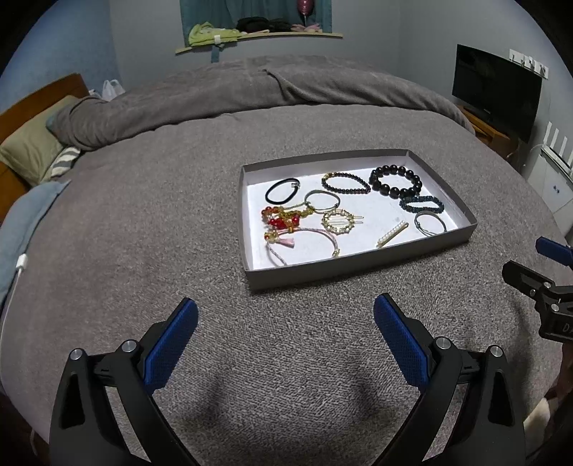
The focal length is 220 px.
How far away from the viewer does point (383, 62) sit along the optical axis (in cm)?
165.9

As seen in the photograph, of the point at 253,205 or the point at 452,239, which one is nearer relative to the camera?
the point at 452,239

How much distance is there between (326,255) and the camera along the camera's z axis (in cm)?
23.6

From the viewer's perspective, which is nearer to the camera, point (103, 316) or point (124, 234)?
point (103, 316)

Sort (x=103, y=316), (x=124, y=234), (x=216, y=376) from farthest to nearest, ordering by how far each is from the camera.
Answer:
(x=124, y=234) → (x=103, y=316) → (x=216, y=376)

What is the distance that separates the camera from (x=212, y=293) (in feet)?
0.71

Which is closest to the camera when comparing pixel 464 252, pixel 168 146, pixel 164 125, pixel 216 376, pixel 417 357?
pixel 417 357

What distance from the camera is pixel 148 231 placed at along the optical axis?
0.944 feet

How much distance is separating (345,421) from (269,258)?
0.18m

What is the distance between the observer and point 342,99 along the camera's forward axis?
607 millimetres

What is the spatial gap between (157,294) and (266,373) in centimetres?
15.2

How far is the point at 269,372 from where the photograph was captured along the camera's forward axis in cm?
15.5

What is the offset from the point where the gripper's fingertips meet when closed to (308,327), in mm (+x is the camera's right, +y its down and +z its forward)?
(19, 45, 52)

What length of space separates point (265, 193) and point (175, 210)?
145 mm

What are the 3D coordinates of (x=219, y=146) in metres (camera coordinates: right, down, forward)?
(-0.150, -0.203, 0.452)

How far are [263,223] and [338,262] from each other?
0.12 meters

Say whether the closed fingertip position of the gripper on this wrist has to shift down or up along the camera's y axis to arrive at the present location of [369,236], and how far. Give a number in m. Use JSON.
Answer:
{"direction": "up", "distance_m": 0.035}

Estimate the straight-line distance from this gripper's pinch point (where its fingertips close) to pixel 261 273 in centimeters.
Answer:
6.2

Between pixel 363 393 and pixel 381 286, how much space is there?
0.347 ft

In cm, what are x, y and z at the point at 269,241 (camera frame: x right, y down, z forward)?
(-2.0, 0.5, 25.1)

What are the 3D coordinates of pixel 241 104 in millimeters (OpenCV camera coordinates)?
(-143, -424, 609)

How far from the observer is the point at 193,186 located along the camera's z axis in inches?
13.88

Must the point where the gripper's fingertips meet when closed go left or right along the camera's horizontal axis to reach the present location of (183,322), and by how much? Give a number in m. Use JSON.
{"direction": "left", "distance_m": 0.049}

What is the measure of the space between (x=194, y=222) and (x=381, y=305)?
0.27m

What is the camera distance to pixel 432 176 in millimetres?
288

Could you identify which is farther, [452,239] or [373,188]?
[373,188]

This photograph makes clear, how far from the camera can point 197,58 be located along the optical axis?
1463 mm
